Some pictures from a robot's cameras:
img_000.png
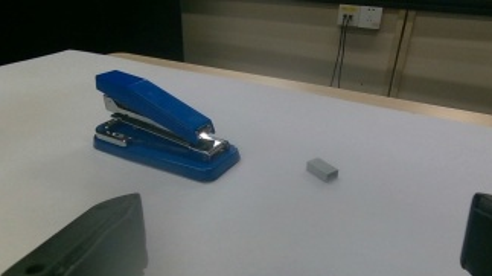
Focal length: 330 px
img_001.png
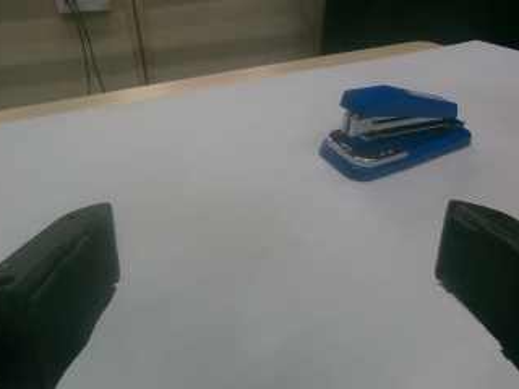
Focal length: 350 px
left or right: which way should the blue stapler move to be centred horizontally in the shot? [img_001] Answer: left
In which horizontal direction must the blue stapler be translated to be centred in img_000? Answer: right
